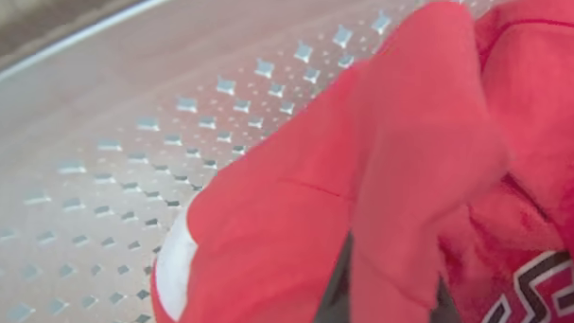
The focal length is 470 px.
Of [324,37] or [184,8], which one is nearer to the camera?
[184,8]

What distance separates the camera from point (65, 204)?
0.164 metres

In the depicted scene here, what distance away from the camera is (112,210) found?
18.0 cm

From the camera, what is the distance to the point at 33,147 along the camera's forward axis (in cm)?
14.0

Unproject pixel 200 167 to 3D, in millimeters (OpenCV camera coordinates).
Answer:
(-30, 2, 179)

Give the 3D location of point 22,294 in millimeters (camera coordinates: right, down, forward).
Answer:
(-82, 42, 163)

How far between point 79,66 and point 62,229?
0.230ft

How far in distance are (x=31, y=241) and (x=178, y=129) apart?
0.186 feet

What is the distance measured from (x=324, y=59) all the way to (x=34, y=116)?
0.256 ft

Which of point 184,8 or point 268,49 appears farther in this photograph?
point 268,49

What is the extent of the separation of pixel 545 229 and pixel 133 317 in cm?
16.9

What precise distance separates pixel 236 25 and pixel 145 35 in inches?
0.85

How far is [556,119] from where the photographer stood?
0.383 feet

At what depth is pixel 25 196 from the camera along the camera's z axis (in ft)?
0.496

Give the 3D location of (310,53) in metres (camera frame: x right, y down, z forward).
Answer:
(0.008, -0.033, 0.145)

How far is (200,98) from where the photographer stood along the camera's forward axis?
0.148m

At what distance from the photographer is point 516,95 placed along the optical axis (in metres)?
0.121

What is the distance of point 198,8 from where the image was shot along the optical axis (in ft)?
0.386

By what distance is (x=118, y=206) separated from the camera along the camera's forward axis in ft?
0.593

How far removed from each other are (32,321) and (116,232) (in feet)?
0.128
